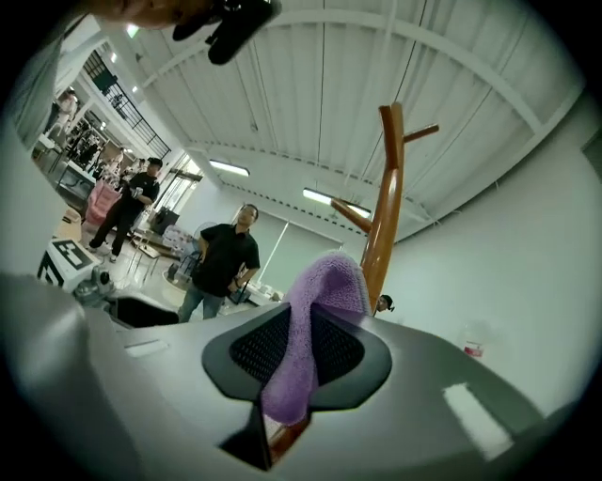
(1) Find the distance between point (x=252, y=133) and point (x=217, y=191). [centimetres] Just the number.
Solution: 317.6
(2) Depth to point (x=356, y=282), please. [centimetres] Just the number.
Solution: 10.7
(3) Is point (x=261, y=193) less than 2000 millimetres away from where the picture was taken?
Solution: No
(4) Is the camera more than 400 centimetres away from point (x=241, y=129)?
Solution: No
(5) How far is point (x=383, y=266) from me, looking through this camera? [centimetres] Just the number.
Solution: 14.7
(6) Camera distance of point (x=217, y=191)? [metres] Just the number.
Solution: 4.371
